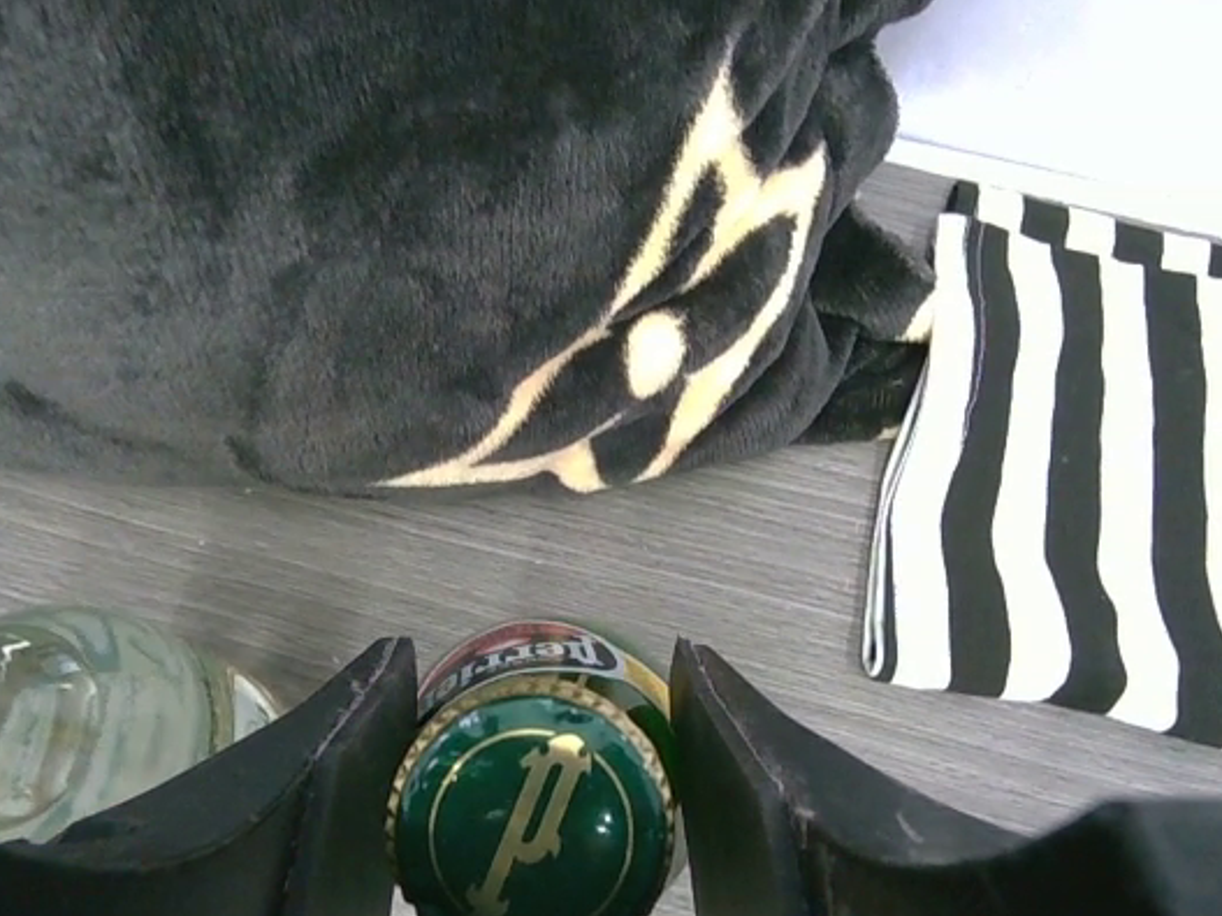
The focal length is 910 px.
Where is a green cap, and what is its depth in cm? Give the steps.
Pixel: (529, 808)
Edge pixels: (420, 912), (645, 737)
Size in the image = √((645 - 420)² + (912 - 737)²) = 285 px
Real size ≈ 3.8 cm
Depth = focal length · real size / size in the image = 910 · 3.8 / 285 = 12.1 cm
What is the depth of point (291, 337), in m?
0.192
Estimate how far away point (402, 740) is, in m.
0.132
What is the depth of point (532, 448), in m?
0.255
